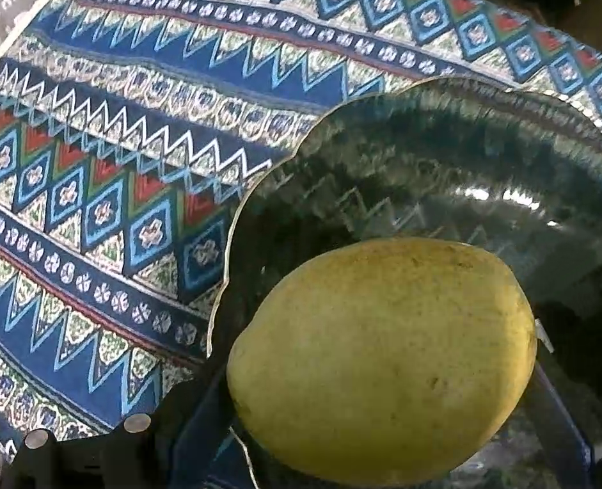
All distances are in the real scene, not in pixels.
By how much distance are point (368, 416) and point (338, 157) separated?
0.542ft

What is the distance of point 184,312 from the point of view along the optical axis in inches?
7.61

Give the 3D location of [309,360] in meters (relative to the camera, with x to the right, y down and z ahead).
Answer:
(0.001, 0.024, 0.079)

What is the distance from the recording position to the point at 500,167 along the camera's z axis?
0.629ft

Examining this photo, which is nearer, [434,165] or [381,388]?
[381,388]

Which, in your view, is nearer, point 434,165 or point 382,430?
point 382,430

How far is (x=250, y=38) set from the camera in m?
0.245

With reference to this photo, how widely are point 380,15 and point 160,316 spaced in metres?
0.238

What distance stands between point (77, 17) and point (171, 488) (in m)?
0.349

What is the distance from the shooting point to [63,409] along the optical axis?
0.546 feet

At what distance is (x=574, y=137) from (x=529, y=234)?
0.205ft

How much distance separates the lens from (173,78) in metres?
0.238

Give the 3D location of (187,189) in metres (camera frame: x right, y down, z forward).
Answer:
(-0.066, -0.031, 0.218)

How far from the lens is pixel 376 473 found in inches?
3.02

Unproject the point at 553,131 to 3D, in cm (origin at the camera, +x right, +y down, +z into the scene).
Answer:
(13.7, -6.3, 17.8)

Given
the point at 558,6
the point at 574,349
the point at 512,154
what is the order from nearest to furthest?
the point at 574,349 → the point at 512,154 → the point at 558,6

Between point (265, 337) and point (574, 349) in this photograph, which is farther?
point (574, 349)

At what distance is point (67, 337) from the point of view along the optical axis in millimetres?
183

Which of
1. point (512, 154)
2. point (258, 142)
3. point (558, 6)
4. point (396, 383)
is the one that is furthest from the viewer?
point (558, 6)

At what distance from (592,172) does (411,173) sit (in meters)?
0.106

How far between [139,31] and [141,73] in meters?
0.046

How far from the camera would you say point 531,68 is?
22.2 centimetres

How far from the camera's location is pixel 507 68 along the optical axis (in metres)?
0.224
